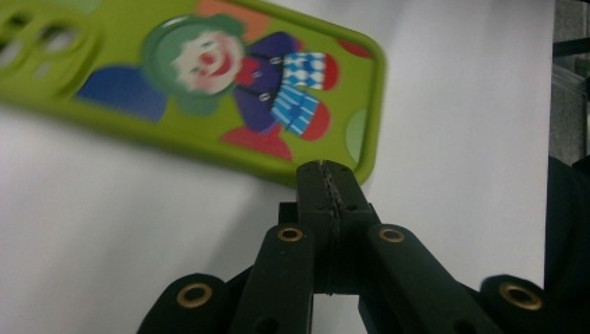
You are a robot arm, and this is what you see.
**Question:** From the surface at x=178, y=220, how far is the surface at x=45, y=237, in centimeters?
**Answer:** Roughly 4.1 cm

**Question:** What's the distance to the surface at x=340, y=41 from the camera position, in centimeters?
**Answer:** Roughly 14.2 cm

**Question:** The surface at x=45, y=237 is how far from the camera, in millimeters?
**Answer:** Roughly 96 mm

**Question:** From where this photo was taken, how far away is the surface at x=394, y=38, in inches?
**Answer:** Roughly 6.1 in

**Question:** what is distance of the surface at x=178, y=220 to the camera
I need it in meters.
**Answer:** Roughly 0.106 m

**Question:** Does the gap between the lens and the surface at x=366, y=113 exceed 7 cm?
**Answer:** Yes

